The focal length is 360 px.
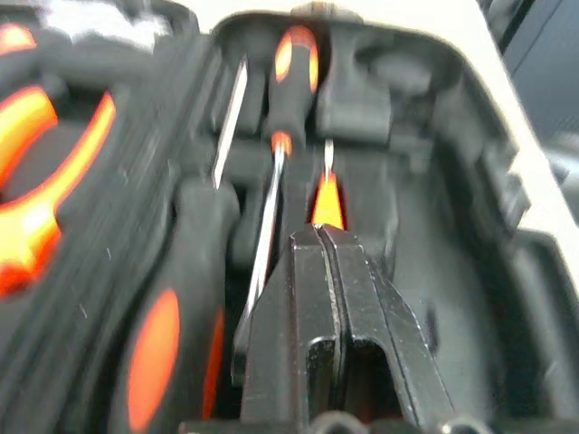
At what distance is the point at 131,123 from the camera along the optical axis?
127mm

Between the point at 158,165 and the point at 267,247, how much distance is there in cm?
4.7

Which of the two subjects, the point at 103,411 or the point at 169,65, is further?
the point at 169,65

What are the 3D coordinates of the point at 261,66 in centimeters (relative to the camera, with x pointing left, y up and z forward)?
(1.3, 7.4, 17.3)

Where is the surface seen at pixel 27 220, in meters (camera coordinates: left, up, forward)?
(0.078, -0.001, 0.106)

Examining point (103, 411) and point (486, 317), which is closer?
point (103, 411)

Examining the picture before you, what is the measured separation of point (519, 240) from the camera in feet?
0.379

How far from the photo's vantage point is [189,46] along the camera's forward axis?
0.531ft

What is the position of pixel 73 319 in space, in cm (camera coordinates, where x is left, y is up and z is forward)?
(5.2, -2.5, 8.5)

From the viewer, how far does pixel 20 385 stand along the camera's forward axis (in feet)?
0.247

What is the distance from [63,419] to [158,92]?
0.373ft

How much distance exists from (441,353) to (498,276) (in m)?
0.032

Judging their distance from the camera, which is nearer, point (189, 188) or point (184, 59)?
point (189, 188)

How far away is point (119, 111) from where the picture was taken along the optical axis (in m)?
0.130

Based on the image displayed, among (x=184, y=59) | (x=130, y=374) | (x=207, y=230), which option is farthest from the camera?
(x=184, y=59)

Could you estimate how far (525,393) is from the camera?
0.324ft

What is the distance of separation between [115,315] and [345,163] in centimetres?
9.2

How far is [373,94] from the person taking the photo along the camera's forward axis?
0.528 feet

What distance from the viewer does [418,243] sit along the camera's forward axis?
0.132 metres

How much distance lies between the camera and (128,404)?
0.075 meters

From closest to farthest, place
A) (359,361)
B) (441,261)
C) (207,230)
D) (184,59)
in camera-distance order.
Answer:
(359,361)
(207,230)
(441,261)
(184,59)

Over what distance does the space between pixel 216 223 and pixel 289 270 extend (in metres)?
0.046

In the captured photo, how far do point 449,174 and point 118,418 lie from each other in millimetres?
140
